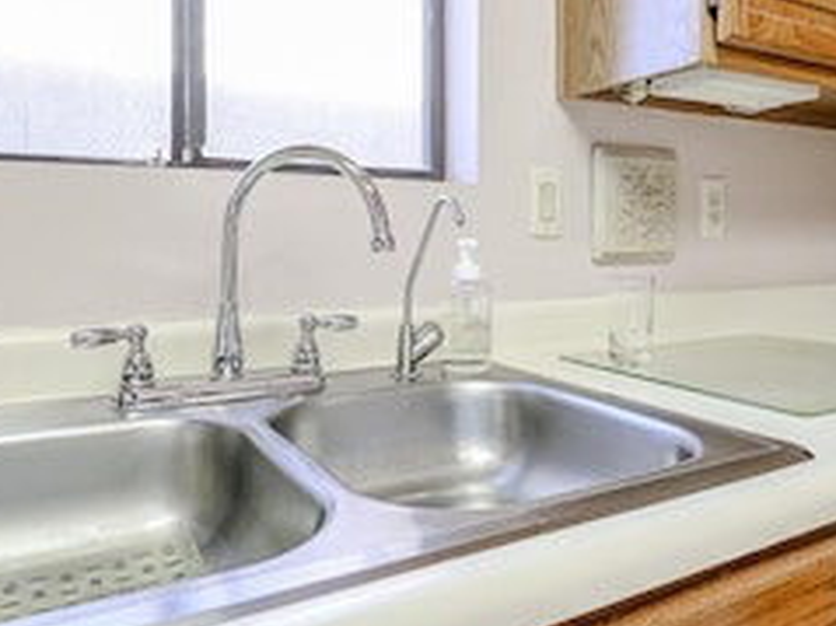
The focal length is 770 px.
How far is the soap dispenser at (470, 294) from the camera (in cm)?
109.9
